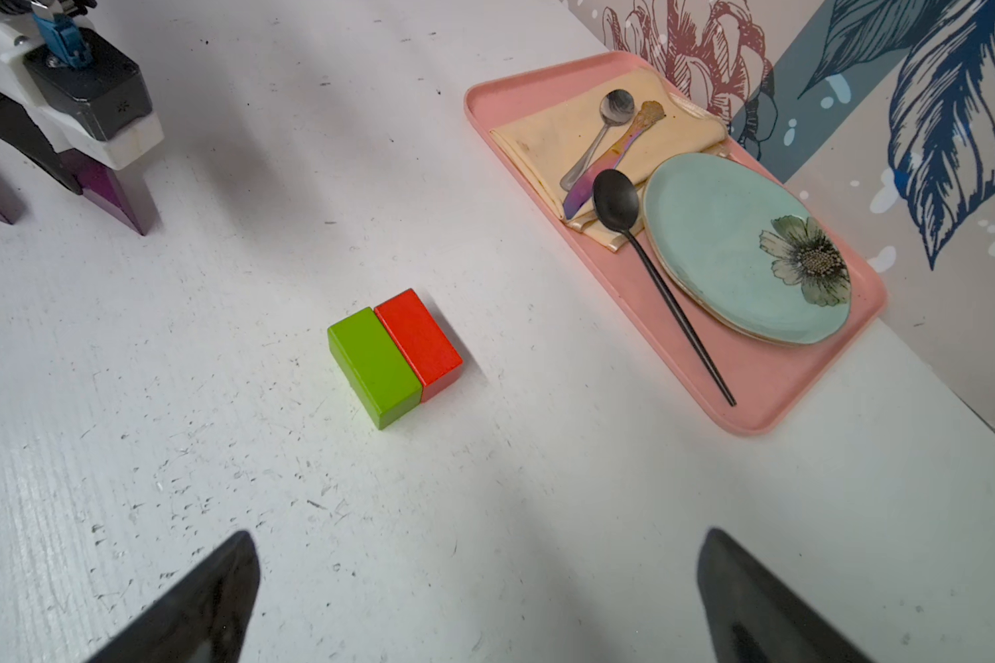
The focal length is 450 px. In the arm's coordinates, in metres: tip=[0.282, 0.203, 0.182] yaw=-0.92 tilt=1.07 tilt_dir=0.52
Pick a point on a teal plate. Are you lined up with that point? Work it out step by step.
Teal plate: pixel (746, 251)
Going straight down, the gripper lands at: (402, 593)
Offset right in the picture ≈ 0.284 m
Offset up in the picture ≈ 0.255 m
Picture right, in the arm's axes = (cos(yaw), sin(yaw)) = (cos(-0.92), sin(-0.92)) = (0.606, -0.796)
Picture up, in the arm's axes = (-sin(yaw), cos(yaw)) = (0.796, 0.606)
Move = offset right × picture right + offset up × picture up = 0.284 × (0.606, -0.796) + 0.255 × (0.796, 0.606) = (0.375, -0.072) m
Target = tip + move = (0.282, 0.203) + (0.375, -0.072) = (0.657, 0.131) m
Length of the move = √(0.375² + (-0.072)²) = 0.382 m
Lined up (within 0.02 m)? 0.382 ≥ 0.02, so no
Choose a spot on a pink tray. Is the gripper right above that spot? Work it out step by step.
Pink tray: pixel (769, 373)
Going straight down, the gripper lands at: (402, 593)
Offset right in the picture ≈ 0.272 m
Offset up in the picture ≈ 0.144 m
Picture right, in the arm's axes = (cos(yaw), sin(yaw)) = (cos(-0.92), sin(-0.92)) = (0.606, -0.796)
Picture up, in the arm's axes = (-sin(yaw), cos(yaw)) = (0.796, 0.606)
Move = offset right × picture right + offset up × picture up = 0.272 × (0.606, -0.796) + 0.144 × (0.796, 0.606) = (0.279, -0.129) m
Target = tip + move = (0.282, 0.203) + (0.279, -0.129) = (0.561, 0.074) m
Length of the move = √(0.279² + (-0.129)²) = 0.307 m
Lined up (within 0.02 m)? 0.307 ≥ 0.02, so no
